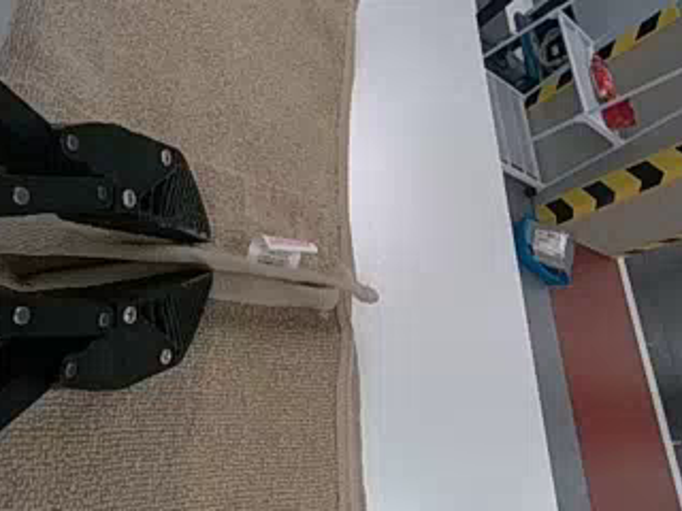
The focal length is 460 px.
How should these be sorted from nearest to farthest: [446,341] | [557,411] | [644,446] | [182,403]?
[182,403]
[446,341]
[557,411]
[644,446]

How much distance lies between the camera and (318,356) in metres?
0.24

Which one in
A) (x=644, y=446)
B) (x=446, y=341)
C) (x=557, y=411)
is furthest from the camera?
(x=644, y=446)

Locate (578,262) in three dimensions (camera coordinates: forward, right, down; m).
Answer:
(2.280, 1.208, 0.038)

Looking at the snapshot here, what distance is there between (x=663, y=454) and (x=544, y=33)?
2.22m

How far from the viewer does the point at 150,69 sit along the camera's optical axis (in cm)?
23.5

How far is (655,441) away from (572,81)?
5.881ft

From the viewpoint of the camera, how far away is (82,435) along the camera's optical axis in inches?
6.69

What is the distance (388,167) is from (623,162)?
1905 mm

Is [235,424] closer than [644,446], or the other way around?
[235,424]

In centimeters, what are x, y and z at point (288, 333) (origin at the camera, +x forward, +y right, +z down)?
(23.2, -2.6, 3.9)

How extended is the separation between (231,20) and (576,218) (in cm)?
209.3

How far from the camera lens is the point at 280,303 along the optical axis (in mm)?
233

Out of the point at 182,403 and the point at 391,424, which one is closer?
the point at 182,403

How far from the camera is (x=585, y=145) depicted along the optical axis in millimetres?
1966

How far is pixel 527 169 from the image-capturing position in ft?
6.81

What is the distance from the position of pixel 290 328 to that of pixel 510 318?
0.686 ft

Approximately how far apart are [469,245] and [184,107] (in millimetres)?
233

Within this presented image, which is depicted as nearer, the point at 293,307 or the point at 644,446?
the point at 293,307

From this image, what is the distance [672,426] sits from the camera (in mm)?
2356

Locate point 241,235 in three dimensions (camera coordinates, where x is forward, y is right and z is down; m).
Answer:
(0.234, -0.049, -0.010)

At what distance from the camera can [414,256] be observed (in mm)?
325

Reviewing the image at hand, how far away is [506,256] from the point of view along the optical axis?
0.39 metres
